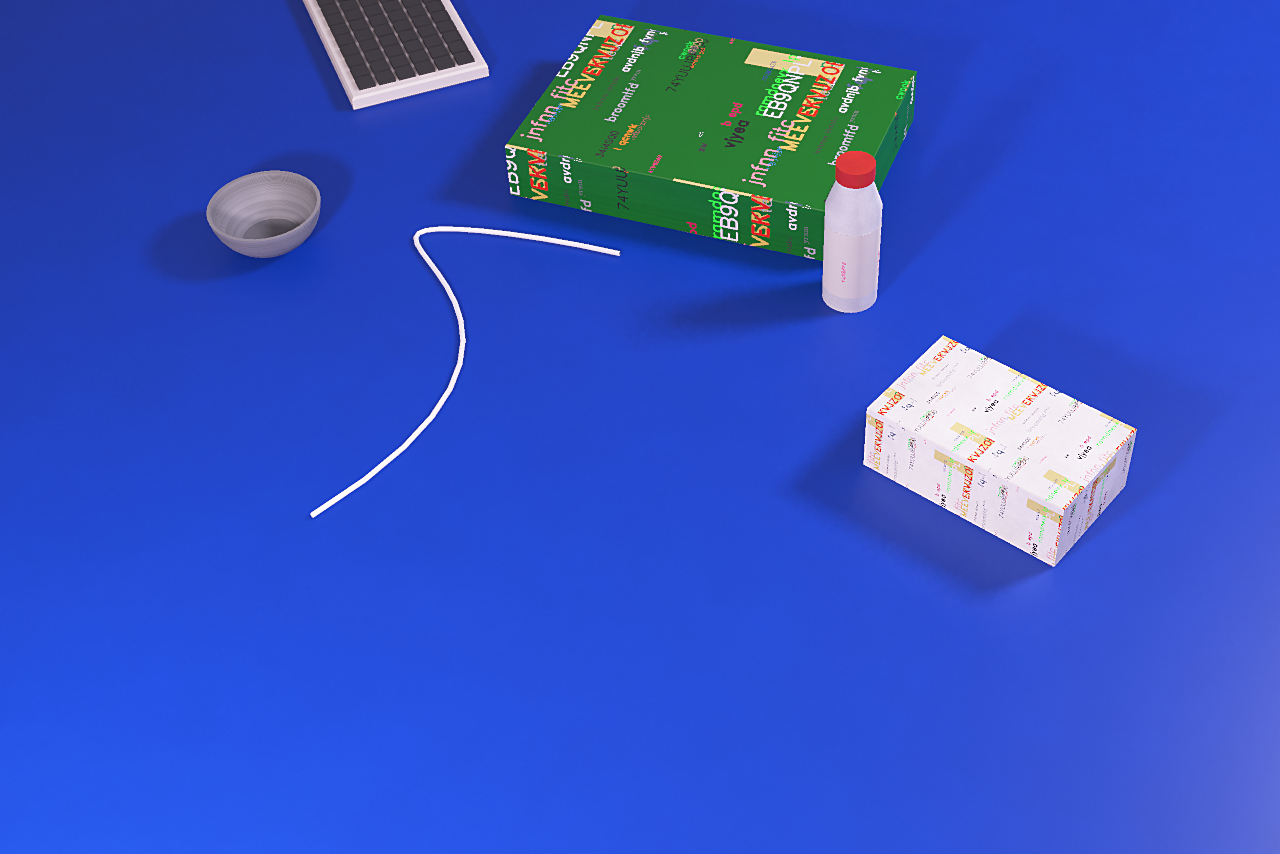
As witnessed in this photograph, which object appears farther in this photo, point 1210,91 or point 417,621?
point 1210,91

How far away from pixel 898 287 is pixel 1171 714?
1.452 feet

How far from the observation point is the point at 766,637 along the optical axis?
1.220m

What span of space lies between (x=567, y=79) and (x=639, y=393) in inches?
13.92

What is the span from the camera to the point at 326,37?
1.734 meters

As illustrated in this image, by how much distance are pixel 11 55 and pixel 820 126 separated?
80.0 cm

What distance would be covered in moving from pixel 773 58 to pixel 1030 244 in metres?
0.291

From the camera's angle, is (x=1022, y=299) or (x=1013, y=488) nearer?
(x=1013, y=488)

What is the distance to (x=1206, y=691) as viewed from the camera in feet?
3.849

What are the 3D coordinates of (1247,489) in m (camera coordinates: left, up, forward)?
(-0.431, -0.044, 1.294)

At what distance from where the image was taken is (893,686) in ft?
3.895

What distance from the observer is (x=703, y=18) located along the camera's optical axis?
1.753m

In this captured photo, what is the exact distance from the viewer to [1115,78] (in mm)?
1653

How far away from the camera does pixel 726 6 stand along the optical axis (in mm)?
1766

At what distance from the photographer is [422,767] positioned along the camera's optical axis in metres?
1.159

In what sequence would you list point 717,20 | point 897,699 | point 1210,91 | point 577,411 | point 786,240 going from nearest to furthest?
point 897,699, point 577,411, point 786,240, point 1210,91, point 717,20

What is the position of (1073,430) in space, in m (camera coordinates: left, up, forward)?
(-0.300, -0.002, 1.261)
